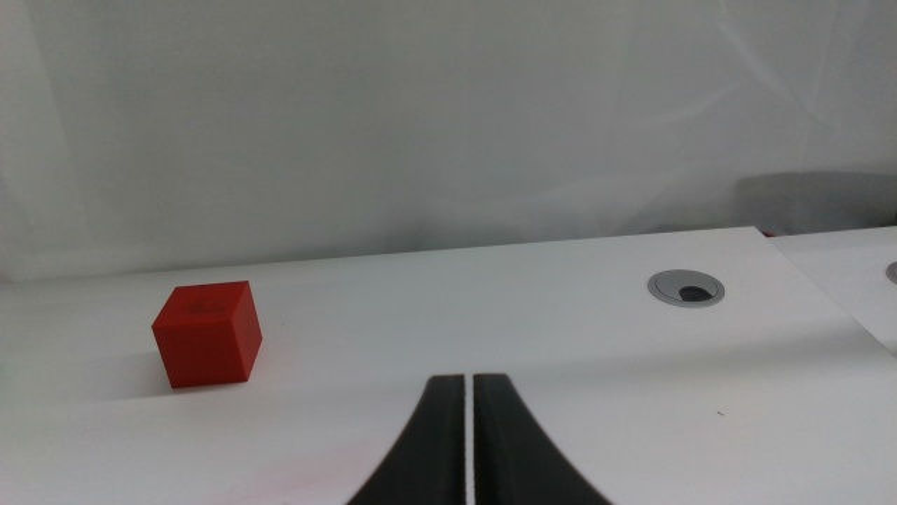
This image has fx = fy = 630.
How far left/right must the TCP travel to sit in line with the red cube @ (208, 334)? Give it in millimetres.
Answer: Estimate: 162 millimetres left.
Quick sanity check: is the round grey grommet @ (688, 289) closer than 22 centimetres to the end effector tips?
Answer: No
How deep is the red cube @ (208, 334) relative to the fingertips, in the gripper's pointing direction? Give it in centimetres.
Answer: The red cube @ (208, 334): 26.3 centimetres.
